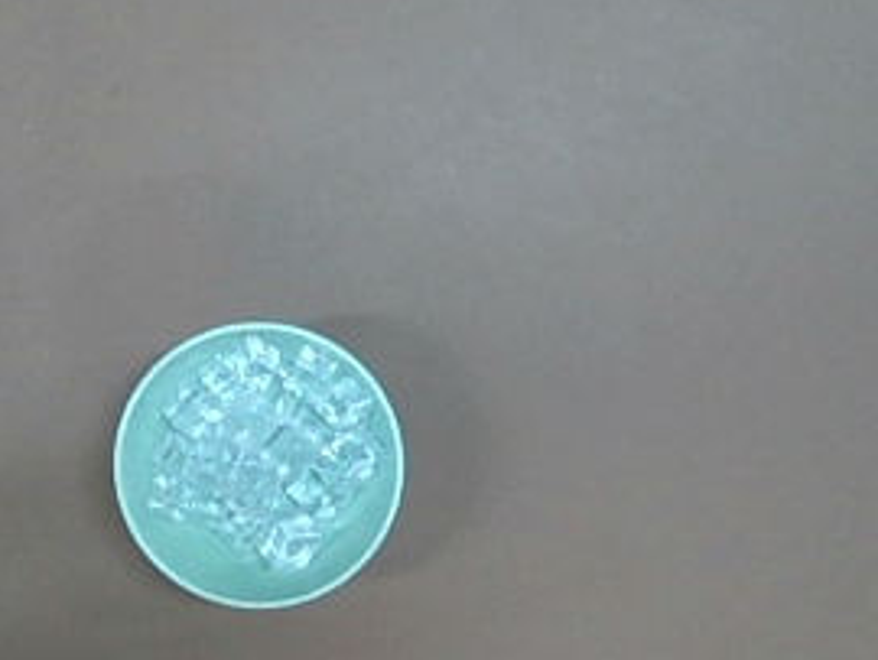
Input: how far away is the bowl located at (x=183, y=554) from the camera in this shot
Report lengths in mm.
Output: ~605 mm
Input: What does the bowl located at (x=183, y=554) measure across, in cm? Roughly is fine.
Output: ~13 cm
